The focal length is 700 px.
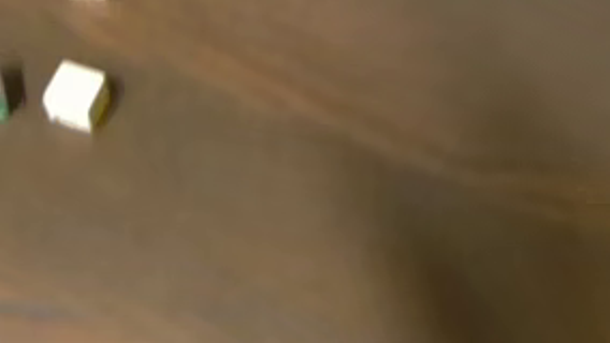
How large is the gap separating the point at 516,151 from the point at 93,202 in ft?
0.992

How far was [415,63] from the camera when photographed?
53.9 cm

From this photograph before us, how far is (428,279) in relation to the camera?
1.532 feet

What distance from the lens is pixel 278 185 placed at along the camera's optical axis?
0.480 meters

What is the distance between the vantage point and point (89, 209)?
1.498ft

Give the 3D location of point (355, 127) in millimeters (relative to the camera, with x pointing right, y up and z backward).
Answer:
(37, 33, -508)

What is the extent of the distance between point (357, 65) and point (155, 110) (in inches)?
6.12

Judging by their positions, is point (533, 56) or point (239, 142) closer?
point (239, 142)

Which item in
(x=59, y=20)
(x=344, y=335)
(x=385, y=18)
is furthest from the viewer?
(x=385, y=18)

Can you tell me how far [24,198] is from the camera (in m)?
0.454

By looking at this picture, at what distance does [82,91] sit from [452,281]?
0.274 meters

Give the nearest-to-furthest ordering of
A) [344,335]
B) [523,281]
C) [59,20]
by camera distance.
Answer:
1. [344,335]
2. [523,281]
3. [59,20]

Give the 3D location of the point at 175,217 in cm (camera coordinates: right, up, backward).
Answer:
(-8.4, -2.9, -46.1)

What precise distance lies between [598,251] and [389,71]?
0.198 metres

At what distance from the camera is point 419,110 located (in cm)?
52.2

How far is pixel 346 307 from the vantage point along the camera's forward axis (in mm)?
452

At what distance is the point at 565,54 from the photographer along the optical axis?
56.4 cm

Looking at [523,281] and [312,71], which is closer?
[523,281]

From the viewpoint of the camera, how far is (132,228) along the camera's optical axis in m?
0.455

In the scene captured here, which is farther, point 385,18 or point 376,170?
point 385,18

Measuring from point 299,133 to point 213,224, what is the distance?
0.090m

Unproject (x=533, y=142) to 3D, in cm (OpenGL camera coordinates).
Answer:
(17.3, 2.2, -52.4)

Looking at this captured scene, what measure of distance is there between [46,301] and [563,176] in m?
0.364
